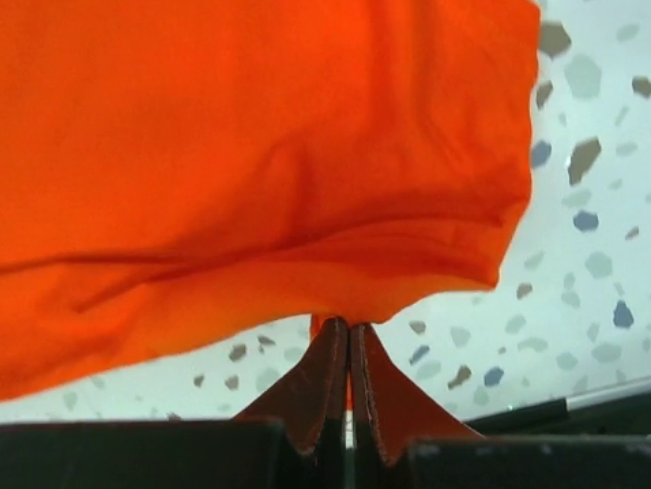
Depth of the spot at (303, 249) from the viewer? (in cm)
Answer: 28.9
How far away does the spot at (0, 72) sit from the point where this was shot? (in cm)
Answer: 26.0
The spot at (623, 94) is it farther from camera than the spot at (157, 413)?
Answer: No
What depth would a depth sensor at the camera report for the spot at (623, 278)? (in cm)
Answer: 31.3
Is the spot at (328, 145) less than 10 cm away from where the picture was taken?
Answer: No
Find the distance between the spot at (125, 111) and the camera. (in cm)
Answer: 26.8
